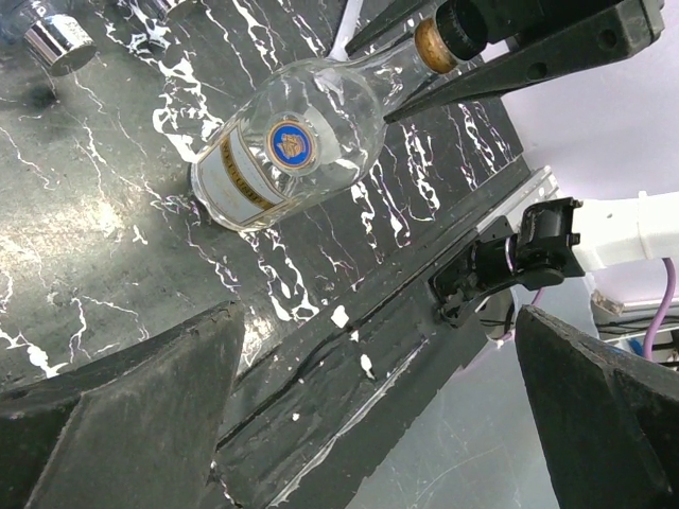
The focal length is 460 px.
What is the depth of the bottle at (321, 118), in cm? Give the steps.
Physical size ≈ 7.8 cm
Edge pixels: (286, 66), (362, 177)
Size in pixels = √((362 - 286)² + (177 - 66)²) = 135 px
Depth = focal length × physical size / size in pixels = 460 × 7.8 / 135 = 26.6 cm
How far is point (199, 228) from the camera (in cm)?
37.0
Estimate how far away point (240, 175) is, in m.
0.306
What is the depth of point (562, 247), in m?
0.476
